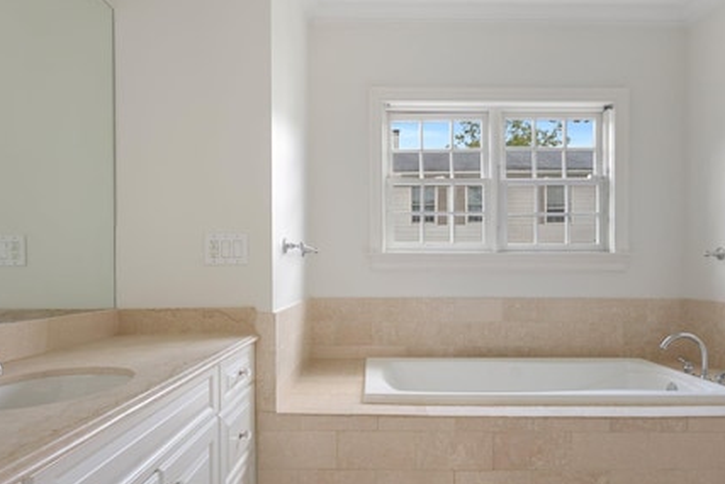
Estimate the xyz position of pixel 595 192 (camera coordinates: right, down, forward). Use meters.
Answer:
(1.47, -0.30, 3.03)

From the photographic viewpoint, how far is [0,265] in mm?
1433

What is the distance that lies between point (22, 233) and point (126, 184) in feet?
1.65

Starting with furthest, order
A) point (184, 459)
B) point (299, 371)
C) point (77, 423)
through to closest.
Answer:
1. point (299, 371)
2. point (184, 459)
3. point (77, 423)

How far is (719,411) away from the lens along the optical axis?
6.06 ft

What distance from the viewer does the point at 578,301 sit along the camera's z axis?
113 inches

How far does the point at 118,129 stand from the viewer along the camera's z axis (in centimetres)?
200

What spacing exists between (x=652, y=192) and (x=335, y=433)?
2.43 m

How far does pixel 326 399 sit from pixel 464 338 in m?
1.12

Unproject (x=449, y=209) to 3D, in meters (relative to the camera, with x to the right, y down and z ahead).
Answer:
(0.55, -0.20, 3.05)

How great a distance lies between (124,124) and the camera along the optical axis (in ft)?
6.55

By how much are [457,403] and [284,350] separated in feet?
2.62

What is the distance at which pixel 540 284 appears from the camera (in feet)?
9.49

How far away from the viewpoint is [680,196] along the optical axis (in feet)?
9.65

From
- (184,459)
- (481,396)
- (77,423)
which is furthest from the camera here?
(481,396)

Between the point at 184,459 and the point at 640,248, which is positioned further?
the point at 640,248

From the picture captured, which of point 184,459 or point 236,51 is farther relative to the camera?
point 236,51

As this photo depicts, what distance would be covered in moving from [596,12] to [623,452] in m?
2.48

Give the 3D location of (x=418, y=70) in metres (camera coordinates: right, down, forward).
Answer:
(0.34, -1.03, 2.97)

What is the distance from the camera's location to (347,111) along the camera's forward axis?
2.96 metres

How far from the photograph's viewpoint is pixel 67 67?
178 centimetres

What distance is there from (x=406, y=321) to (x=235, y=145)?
147 cm

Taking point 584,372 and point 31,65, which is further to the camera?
point 584,372
